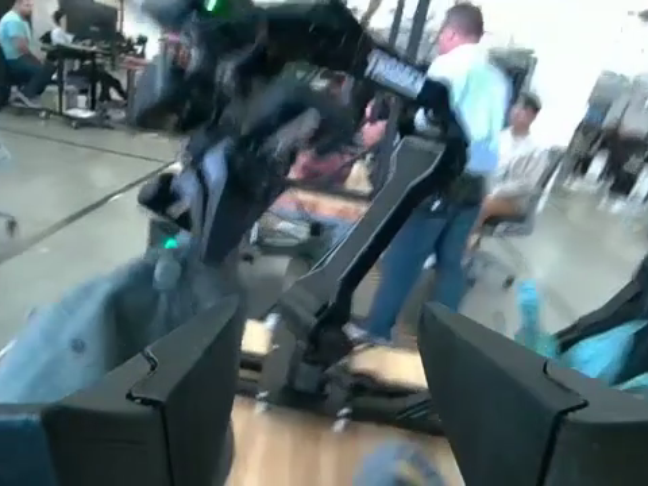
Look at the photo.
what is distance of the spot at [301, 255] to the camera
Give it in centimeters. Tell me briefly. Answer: From the lens, the spot at [301, 255] is about 266 cm away.
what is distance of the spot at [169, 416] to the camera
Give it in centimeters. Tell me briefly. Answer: From the lens, the spot at [169, 416] is about 6 cm away.
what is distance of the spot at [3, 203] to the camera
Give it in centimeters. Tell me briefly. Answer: From the lens, the spot at [3, 203] is about 282 cm away.
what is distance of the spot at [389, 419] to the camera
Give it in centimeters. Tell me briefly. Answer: From the lens, the spot at [389, 419] is about 58 cm away.
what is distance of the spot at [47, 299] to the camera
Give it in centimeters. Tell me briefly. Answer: From the lens, the spot at [47, 299] is about 203 cm away.
